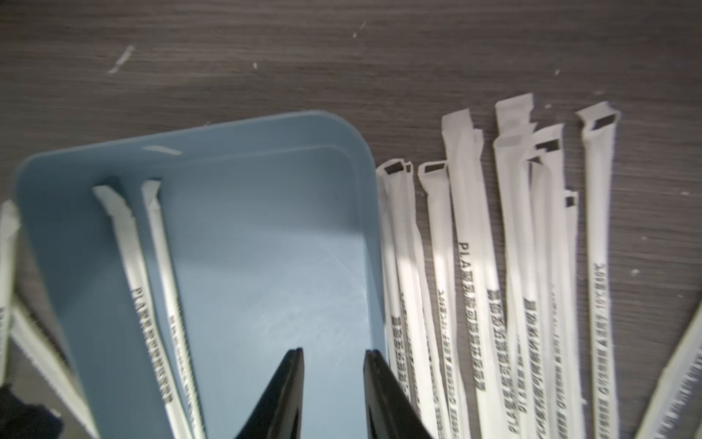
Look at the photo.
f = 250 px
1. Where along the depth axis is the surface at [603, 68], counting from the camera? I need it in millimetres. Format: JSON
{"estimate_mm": 113}
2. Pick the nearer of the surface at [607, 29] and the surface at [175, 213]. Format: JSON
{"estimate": "surface at [607, 29]"}
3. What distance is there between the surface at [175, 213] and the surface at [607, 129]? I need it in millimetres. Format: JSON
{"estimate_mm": 237}
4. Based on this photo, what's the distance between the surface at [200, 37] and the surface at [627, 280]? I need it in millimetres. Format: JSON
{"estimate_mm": 264}
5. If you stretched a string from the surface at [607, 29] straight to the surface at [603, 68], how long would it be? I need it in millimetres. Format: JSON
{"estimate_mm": 15}
